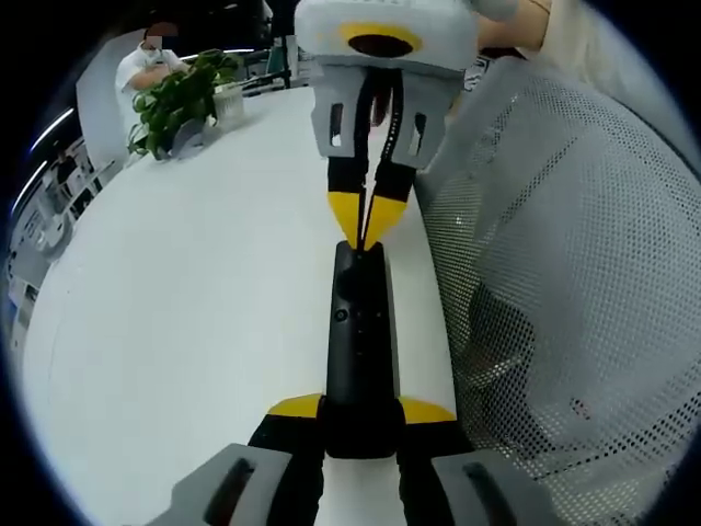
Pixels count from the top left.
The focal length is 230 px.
Who's farther from the camera here, the spot at pixel (x=196, y=288) or the spot at pixel (x=223, y=400)?
the spot at pixel (x=196, y=288)

From where this photo was taken, how far away is the spot at pixel (x=517, y=418)?
10.6 centimeters

Work out whether the spot at pixel (x=195, y=403) or the spot at pixel (x=226, y=217) is the more distant one.
the spot at pixel (x=226, y=217)

